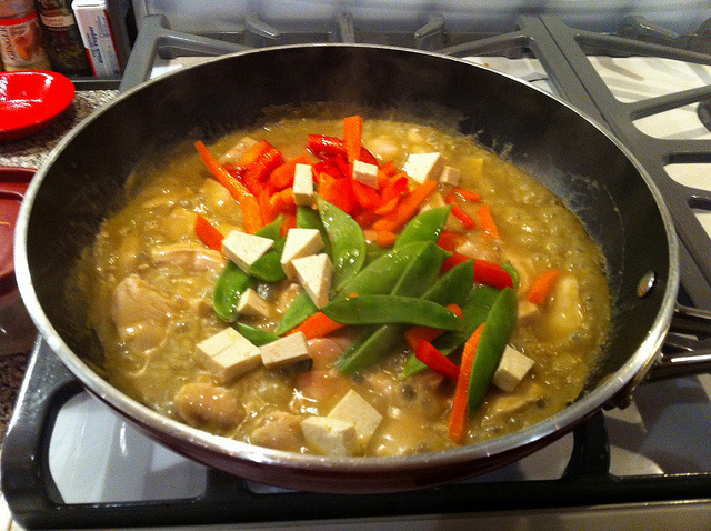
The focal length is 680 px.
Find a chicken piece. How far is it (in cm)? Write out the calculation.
Location: (188, 257)
Edges: (151, 252), (226, 261)
Apparent size = √((226 − 151)² + (261 − 252)²) = 76 px
Real size ≈ 3.6 cm
Depth = focal length × real size / apparent size = 680 × 3.6 / 76 = 32.2 cm
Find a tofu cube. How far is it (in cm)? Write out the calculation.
Location: (228, 354)
Edges: (196, 352), (261, 359)
Apparent size = √((261 − 196)² + (359 − 352)²) = 65 px
Real size ≈ 2.8 cm
Depth = focal length × real size / apparent size = 680 × 2.8 / 65 = 29.3 cm
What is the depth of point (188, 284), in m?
0.328
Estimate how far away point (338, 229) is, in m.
0.337
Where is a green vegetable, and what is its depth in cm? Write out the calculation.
Location: (491, 347)
Edges: (470, 413), (510, 288)
Apparent size = √((510 − 470)² + (413 − 288)²) = 131 px
Real size ≈ 5.6 cm
Depth = focal length × real size / apparent size = 680 × 5.6 / 131 = 29.1 cm
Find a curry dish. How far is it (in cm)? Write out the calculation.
Location: (362, 286)
Edges: (78, 277), (607, 303)
Apparent size = √((607 − 78)² + (303 − 277)²) = 530 px
Real size ≈ 24.6 cm
Depth = focal length × real size / apparent size = 680 × 24.6 / 530 = 31.6 cm
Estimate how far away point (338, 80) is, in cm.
41.8
